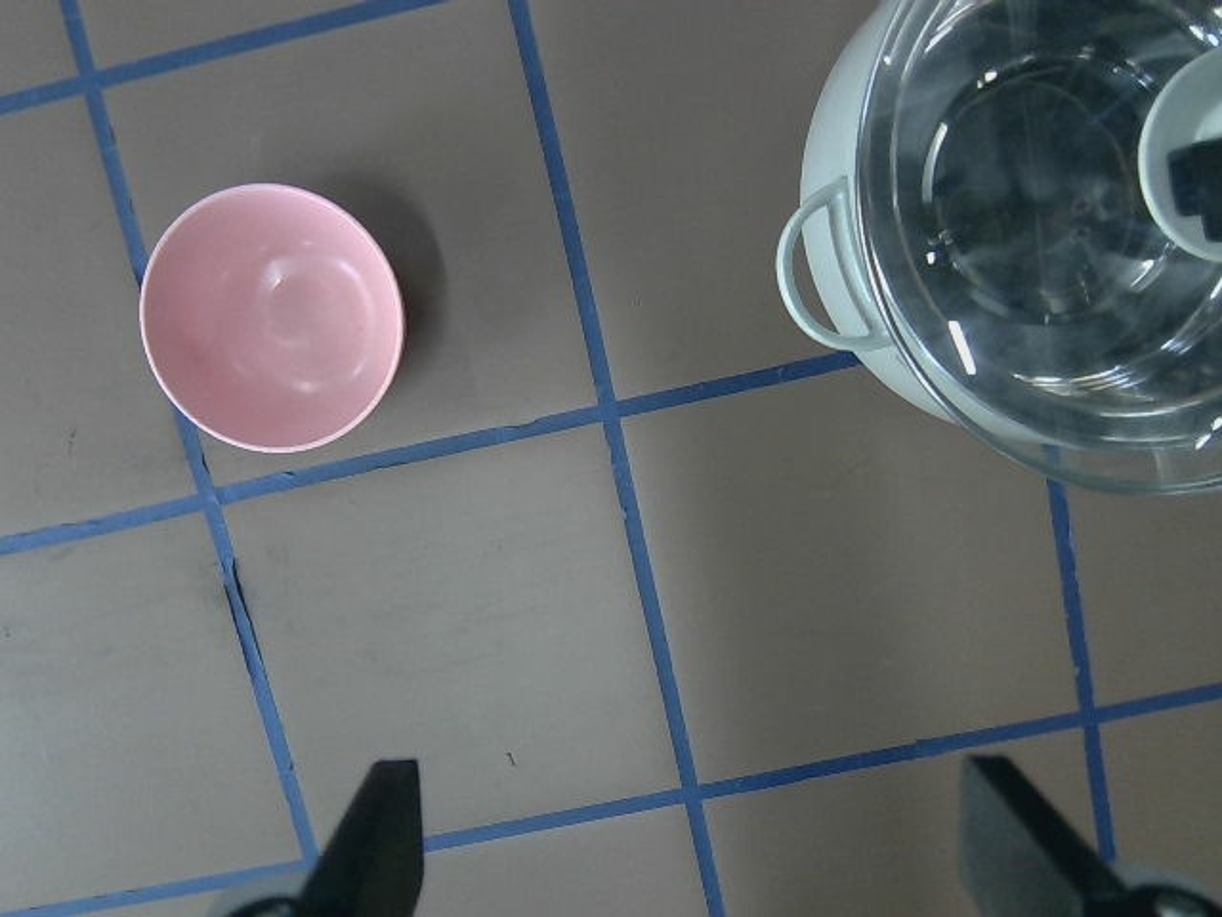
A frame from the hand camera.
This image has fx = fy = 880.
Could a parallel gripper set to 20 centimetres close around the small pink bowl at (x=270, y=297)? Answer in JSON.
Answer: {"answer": true}
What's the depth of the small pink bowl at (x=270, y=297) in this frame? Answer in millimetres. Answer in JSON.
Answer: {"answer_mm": 490}
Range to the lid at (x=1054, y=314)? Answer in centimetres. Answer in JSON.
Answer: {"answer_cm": 44.9}
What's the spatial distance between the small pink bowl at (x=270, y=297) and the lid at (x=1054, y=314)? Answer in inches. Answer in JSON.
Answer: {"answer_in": 16.4}
